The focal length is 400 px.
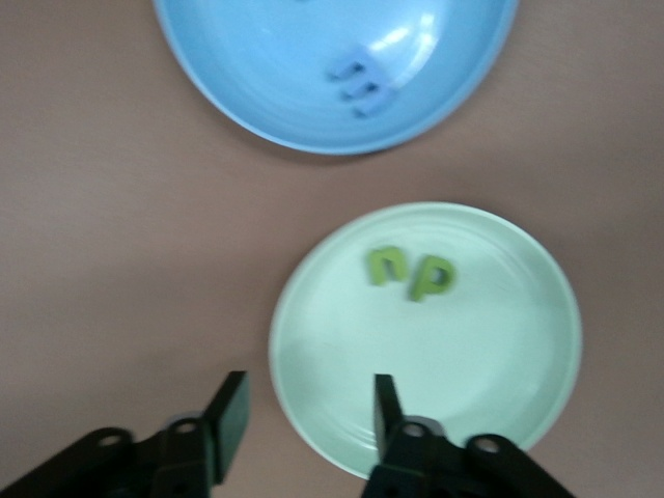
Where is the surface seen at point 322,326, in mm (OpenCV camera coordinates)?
(-9, 50, 276)

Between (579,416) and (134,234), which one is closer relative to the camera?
(134,234)

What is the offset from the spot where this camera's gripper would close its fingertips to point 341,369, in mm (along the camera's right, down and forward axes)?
(15, 20, 119)

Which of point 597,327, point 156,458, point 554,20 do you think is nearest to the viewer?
point 156,458

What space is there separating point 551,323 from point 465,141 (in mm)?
134

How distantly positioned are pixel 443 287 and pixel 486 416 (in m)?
0.102

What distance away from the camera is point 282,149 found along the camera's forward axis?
25.7 cm

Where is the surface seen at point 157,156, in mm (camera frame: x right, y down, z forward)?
(-114, -62, 256)

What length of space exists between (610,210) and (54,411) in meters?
0.417

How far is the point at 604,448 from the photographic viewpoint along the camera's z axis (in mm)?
303

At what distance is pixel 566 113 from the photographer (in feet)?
0.836

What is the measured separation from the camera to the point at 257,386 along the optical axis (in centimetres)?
28.9

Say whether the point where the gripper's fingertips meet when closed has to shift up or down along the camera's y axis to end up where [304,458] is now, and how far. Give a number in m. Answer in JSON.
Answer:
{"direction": "down", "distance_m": 0.092}

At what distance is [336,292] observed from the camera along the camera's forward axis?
273 millimetres

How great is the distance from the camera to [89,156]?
0.256 meters

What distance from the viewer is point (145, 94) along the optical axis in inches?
9.79

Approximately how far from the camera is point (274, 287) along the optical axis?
275 millimetres

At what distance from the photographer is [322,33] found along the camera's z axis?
0.242 metres

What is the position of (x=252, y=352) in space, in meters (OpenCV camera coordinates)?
(-0.058, 0.070, 0.284)

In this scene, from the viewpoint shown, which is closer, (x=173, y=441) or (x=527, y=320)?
(x=173, y=441)

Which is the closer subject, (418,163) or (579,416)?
(418,163)

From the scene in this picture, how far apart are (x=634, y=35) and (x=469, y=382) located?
24.7 centimetres

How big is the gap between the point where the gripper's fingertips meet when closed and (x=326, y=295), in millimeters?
113

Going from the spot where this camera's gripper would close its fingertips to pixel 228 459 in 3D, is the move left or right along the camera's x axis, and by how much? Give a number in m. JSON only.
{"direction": "left", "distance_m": 0.025}

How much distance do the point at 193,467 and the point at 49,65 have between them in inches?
10.49

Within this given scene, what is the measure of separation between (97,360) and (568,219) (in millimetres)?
341

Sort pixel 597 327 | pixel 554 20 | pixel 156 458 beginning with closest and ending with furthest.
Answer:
pixel 156 458 < pixel 554 20 < pixel 597 327
